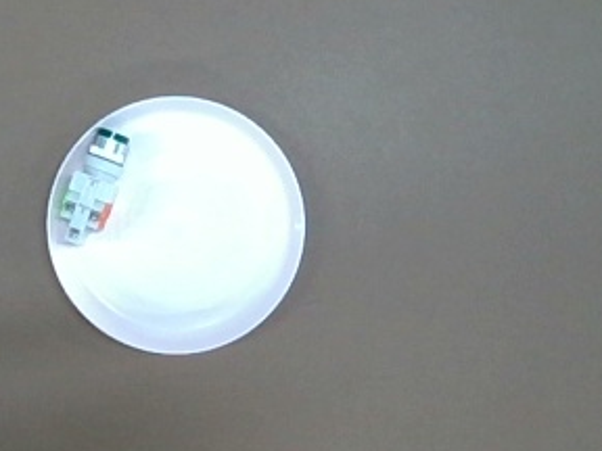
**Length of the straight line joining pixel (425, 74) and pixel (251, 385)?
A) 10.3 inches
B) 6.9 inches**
A

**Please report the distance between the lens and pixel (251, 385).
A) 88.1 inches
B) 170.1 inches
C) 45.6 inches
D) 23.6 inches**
D

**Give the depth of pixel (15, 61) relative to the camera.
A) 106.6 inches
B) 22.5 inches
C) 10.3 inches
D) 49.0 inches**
B

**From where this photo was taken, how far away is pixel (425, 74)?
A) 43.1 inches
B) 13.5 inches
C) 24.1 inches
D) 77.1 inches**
C

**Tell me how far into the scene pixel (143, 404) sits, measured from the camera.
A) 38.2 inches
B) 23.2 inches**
B

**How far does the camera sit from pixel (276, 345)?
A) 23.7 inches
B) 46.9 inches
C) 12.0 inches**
A

